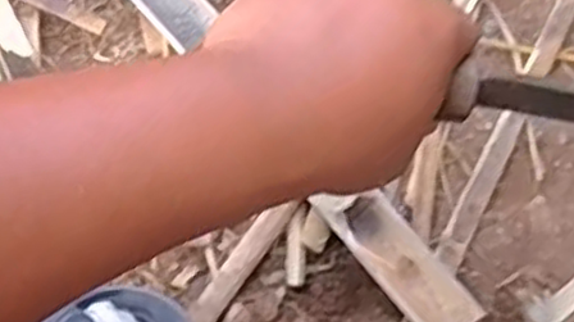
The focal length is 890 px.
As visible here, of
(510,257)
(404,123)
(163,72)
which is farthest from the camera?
(510,257)

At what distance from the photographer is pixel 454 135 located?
884 millimetres

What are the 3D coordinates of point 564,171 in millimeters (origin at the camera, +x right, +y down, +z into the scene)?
(272, 9, 899)

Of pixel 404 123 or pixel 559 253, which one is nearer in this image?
pixel 404 123

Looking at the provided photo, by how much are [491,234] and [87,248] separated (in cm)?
63.3

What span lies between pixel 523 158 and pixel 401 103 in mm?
594

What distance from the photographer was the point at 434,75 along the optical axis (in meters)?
0.335

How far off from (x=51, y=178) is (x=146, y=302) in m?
0.501

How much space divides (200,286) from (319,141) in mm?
498

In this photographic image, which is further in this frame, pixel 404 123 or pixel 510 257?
pixel 510 257

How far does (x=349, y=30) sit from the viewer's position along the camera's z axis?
0.322 m

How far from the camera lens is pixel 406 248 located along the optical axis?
2.583 feet

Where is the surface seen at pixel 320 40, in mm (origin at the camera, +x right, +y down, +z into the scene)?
(12, -43, 314)

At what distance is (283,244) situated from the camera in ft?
2.622

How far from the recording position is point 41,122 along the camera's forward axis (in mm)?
269

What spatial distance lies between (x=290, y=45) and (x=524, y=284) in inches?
23.35

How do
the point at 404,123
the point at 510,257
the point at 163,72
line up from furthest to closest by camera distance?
the point at 510,257 > the point at 404,123 > the point at 163,72

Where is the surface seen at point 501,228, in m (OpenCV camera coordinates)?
(0.199, 0.062, 0.853)

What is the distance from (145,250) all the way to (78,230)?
0.026 metres

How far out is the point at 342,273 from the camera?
2.673 feet

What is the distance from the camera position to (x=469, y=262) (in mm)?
830

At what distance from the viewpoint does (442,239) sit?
82.6 cm
